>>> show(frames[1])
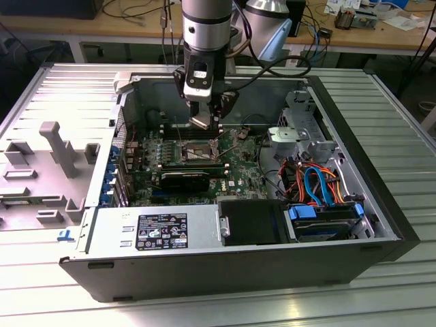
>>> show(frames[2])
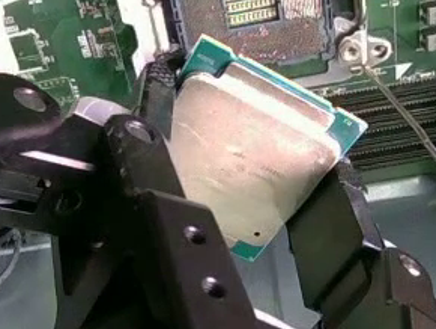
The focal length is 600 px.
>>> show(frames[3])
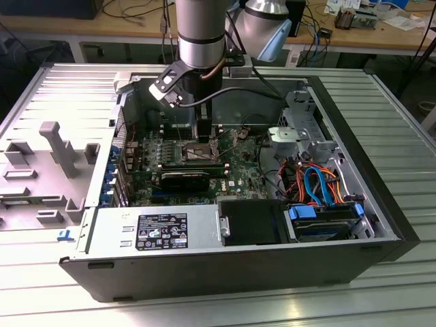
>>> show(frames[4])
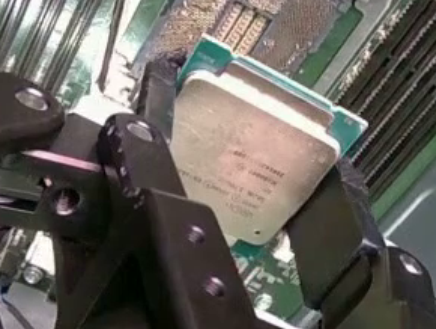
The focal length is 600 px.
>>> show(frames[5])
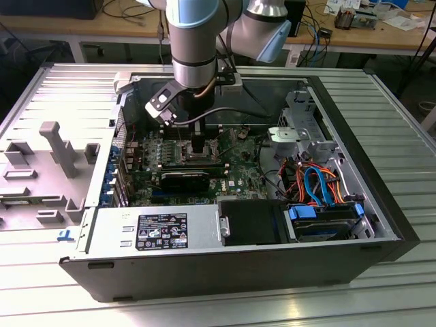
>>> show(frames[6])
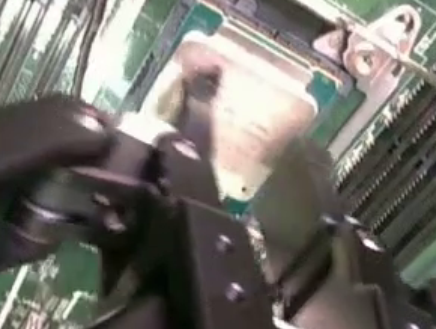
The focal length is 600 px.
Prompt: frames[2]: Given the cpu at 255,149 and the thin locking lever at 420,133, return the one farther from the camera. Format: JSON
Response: {"answer": "thin locking lever"}

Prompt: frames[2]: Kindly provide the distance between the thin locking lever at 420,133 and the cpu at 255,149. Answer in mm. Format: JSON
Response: {"answer_mm": 129}

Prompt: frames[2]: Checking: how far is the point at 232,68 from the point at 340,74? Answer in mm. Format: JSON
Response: {"answer_mm": 110}

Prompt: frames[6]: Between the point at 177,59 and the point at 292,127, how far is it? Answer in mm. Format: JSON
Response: {"answer_mm": 37}

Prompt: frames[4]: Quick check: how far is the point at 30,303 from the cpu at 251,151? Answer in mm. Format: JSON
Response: {"answer_mm": 180}

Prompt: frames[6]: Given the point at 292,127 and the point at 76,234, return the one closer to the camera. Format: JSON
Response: {"answer": "point at 76,234"}

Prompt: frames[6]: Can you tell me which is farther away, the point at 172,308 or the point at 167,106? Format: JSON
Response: {"answer": "point at 167,106"}

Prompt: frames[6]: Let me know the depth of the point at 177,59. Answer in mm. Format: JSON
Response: {"answer_mm": 155}

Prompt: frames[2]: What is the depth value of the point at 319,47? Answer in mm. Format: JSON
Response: {"answer_mm": 233}

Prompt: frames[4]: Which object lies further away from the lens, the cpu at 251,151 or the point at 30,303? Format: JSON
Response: {"answer": "point at 30,303"}

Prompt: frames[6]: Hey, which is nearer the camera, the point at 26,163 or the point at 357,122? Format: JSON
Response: {"answer": "point at 26,163"}

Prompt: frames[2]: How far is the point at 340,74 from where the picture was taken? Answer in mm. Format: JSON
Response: {"answer_mm": 241}

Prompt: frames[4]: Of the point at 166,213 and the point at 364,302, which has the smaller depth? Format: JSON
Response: {"answer": "point at 166,213"}

